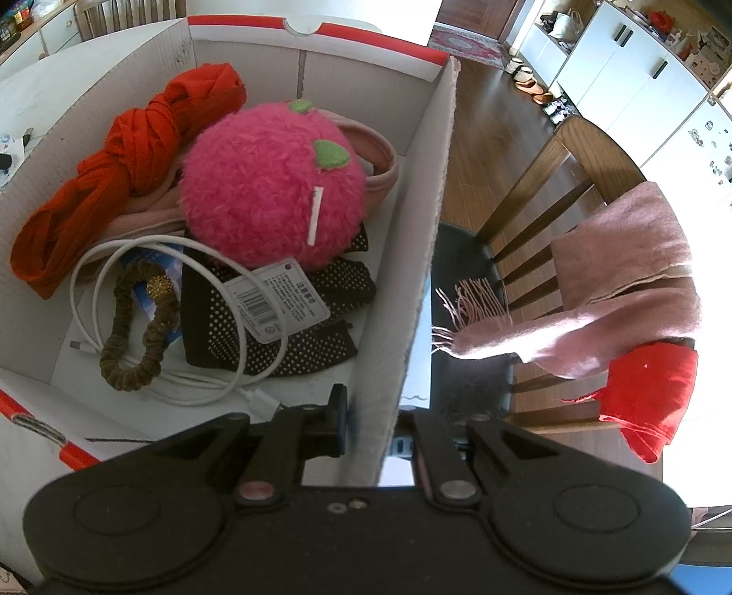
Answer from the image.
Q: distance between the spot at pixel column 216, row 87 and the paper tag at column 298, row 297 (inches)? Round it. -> 5 in
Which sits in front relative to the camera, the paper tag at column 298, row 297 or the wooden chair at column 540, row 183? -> the paper tag
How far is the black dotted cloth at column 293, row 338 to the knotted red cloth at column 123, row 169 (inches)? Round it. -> 5 in
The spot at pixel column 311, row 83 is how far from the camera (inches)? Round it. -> 9 in
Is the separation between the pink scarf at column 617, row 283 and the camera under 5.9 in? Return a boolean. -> false
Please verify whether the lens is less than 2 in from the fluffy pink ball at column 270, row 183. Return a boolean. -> false
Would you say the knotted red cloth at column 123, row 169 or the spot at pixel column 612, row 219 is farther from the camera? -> the spot at pixel column 612, row 219
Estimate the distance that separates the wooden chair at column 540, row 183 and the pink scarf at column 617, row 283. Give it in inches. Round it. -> 10 in
